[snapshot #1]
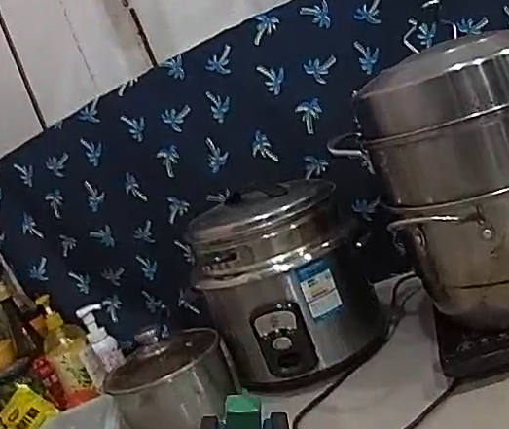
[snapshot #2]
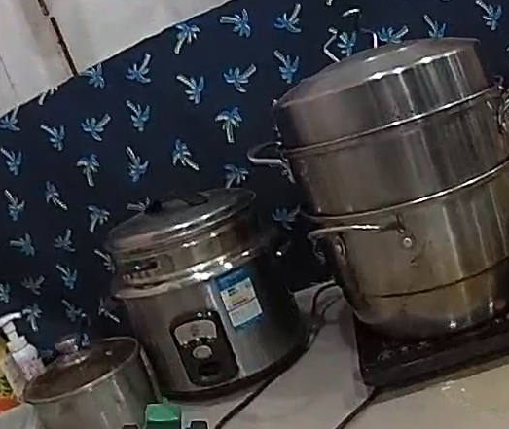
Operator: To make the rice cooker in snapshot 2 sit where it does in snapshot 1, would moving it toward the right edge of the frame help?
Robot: yes
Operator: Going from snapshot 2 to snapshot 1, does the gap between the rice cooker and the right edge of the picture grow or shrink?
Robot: shrink
